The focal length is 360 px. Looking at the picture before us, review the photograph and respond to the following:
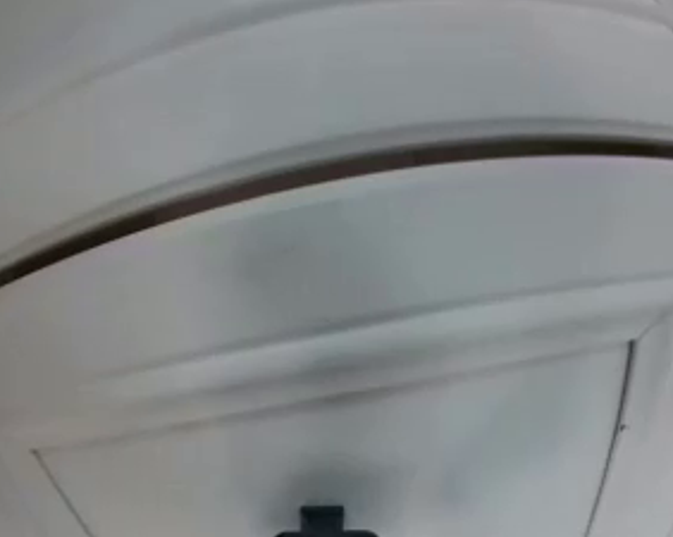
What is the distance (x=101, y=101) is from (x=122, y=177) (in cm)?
2.2

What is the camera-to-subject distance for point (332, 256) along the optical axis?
107 millimetres

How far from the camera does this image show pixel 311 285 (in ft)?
0.353

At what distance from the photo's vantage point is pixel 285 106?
0.302 feet

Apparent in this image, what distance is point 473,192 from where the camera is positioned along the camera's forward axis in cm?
10.5

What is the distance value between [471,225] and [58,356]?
143mm

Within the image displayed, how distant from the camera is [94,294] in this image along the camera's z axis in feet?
0.340

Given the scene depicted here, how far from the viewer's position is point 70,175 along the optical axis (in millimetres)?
91

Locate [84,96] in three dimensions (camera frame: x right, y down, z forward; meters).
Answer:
(-0.065, -0.051, 0.087)

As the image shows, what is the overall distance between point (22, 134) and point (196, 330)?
8.0 centimetres

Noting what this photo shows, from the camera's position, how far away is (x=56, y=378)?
106 millimetres

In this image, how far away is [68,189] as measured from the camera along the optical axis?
92mm

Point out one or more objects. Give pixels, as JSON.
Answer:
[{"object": "white painted panelled drawer", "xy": [352, 416]}]

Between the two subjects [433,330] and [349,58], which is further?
[433,330]

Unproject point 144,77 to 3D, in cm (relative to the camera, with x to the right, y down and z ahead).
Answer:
(-4.7, -5.2, 8.7)
